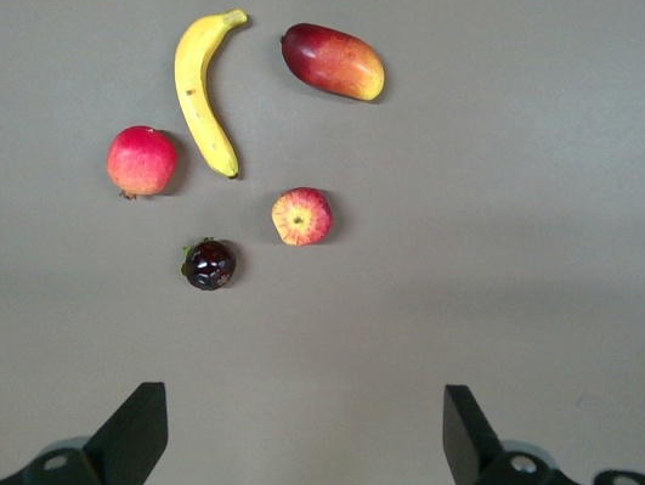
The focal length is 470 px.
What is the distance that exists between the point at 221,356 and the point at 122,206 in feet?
0.759

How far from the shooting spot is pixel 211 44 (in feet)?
1.750

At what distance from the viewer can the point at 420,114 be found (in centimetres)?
55.3

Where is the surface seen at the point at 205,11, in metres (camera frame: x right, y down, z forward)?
(-0.138, -0.273, 0.550)

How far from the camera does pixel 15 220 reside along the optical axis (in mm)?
610

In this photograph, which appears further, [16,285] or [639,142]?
[16,285]

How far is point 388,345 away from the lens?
0.605 m

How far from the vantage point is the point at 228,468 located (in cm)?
65.1

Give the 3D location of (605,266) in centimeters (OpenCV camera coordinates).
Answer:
(34.9, 3.0, 56.8)

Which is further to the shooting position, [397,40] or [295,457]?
[295,457]

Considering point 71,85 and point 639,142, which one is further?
point 71,85

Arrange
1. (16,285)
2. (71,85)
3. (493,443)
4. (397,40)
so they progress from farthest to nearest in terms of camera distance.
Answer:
1. (16,285)
2. (71,85)
3. (397,40)
4. (493,443)

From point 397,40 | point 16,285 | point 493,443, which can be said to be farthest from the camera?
point 16,285

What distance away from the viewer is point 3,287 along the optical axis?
0.627 m

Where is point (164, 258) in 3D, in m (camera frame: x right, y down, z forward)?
(-0.201, 0.020, 0.606)

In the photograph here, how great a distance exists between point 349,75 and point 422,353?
0.351 metres

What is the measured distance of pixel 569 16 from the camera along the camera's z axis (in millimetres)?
523

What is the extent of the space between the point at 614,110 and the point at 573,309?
245 mm

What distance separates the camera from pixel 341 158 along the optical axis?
569 millimetres

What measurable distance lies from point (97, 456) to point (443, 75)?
0.531 metres

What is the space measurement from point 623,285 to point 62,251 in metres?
0.711

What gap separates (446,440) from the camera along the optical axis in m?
0.149

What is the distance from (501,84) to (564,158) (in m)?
0.117
